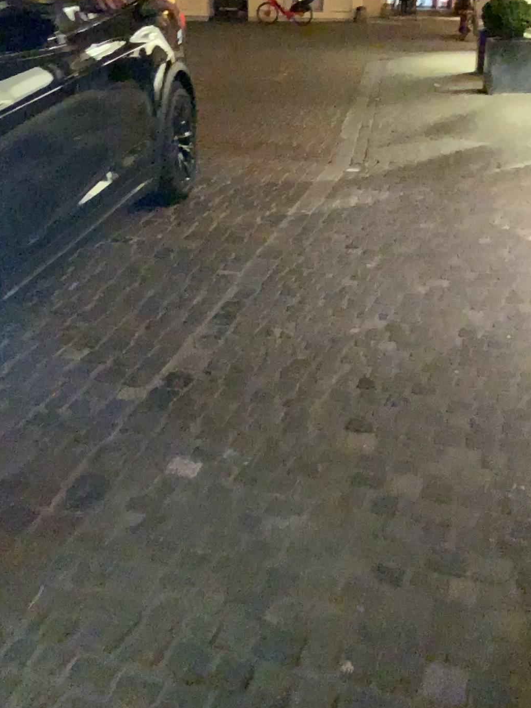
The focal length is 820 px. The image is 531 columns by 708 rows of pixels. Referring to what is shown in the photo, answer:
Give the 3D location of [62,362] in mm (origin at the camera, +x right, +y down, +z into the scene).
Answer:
(-762, 33, 3100)

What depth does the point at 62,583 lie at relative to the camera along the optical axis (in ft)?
6.54

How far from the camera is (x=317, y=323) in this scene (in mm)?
3513

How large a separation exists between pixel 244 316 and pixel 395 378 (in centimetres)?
82

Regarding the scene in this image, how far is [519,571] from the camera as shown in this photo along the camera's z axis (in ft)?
6.67

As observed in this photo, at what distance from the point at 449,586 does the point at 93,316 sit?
81.9 inches

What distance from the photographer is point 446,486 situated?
7.85 ft

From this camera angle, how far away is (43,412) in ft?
9.06

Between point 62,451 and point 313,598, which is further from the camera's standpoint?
point 62,451

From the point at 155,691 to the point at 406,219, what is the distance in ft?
12.5

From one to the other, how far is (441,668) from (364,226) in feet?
11.2

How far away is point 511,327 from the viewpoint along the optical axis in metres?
3.49

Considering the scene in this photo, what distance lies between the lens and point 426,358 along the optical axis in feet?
10.5

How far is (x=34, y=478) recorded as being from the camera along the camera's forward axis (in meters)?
2.41

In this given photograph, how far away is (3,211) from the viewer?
10.0 feet

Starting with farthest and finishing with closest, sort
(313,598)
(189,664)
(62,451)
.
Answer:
(62,451)
(313,598)
(189,664)

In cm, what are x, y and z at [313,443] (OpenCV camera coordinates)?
(16, 29, 261)

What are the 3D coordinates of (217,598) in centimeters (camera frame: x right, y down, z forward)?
(-12, 58, 195)

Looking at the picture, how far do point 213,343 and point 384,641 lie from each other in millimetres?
1705

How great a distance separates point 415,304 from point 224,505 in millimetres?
1766

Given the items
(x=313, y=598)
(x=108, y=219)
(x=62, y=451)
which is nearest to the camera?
(x=313, y=598)

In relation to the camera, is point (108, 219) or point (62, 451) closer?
point (62, 451)
